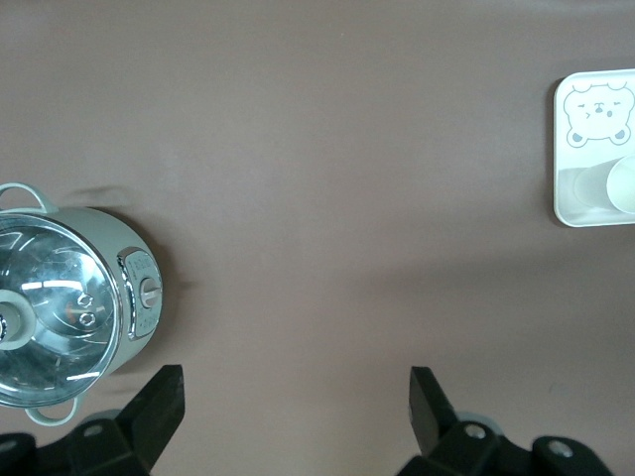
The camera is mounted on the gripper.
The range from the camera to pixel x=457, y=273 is 23 in.
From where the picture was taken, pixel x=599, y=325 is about 23 in away.
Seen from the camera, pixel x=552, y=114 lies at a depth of 22 in.
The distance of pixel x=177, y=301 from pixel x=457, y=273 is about 17 in.
